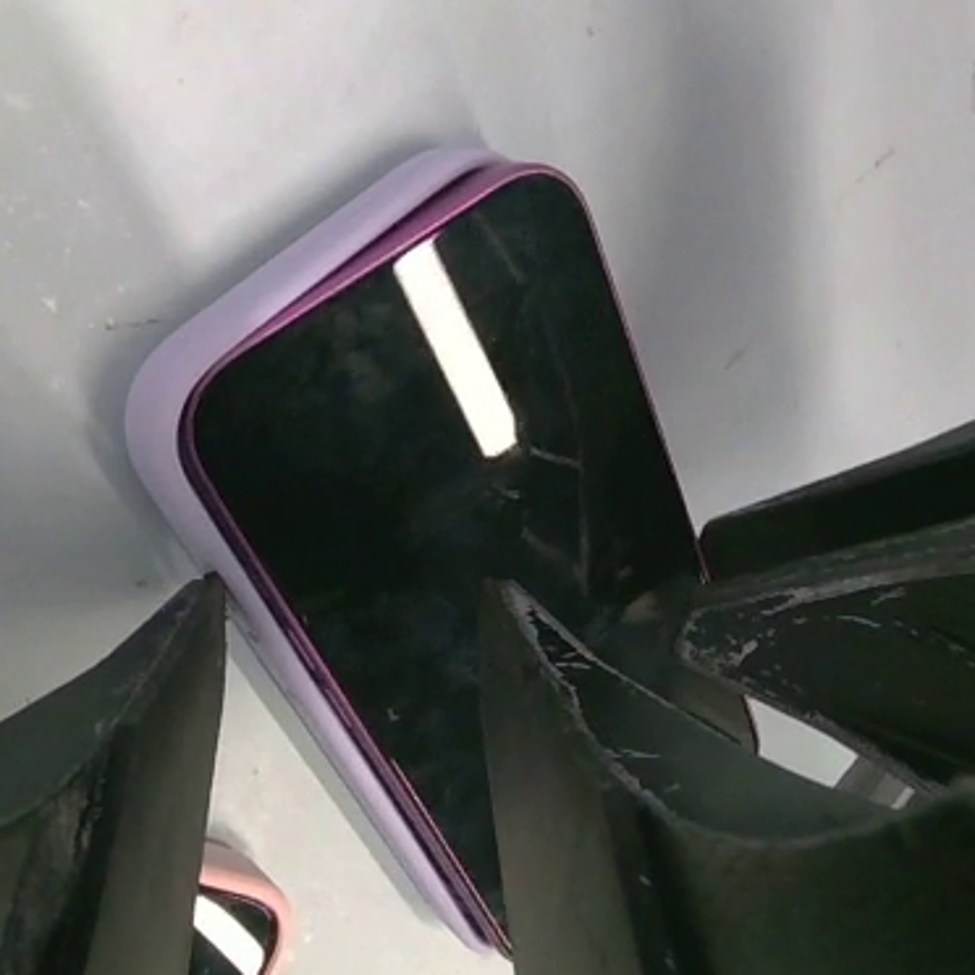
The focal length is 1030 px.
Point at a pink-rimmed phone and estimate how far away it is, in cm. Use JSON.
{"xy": [407, 420], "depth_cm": 14.4}
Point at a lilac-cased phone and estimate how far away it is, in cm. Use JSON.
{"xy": [436, 187], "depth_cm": 14.4}
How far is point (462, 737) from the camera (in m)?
0.169
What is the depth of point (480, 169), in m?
0.146
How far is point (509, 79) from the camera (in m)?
0.166
